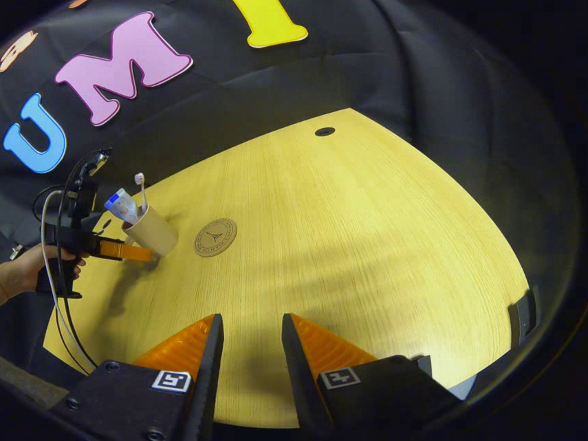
Operator: What is the true 3D distance from the point at 227,120 to the point at 155,89 (mm)?
Robot: Around 240 millimetres.
Operator: What is the true 3D distance from the point at 124,280 to the coaster seen at 215,237 (mm)?
Robot: Around 260 millimetres.
Operator: What is the true 3D distance from the point at 113,179 to the cup seen at 152,232 (mm)?
Robot: Around 469 millimetres.
Operator: What is the true 3D distance from the point at 166,349 to the point at 348,91 (mm)?
Robot: Around 734 millimetres.
